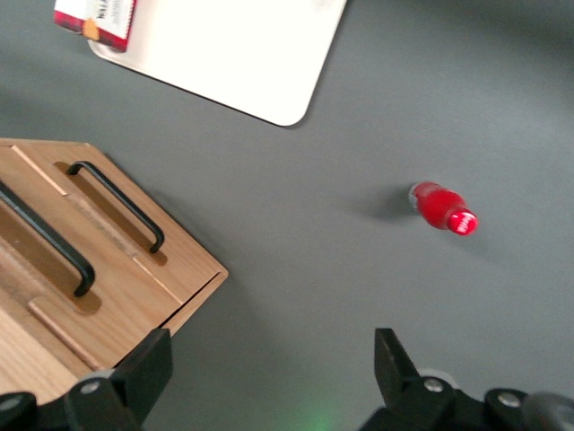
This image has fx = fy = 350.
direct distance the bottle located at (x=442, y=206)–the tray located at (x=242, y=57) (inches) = 14.8
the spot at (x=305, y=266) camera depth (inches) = 23.7
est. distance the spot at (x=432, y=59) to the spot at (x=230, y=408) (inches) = 28.3
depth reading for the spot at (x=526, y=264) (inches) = 21.6
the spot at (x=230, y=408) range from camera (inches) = 26.9
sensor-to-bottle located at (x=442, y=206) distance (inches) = 16.1
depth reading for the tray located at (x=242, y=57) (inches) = 21.4
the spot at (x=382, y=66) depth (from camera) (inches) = 20.5
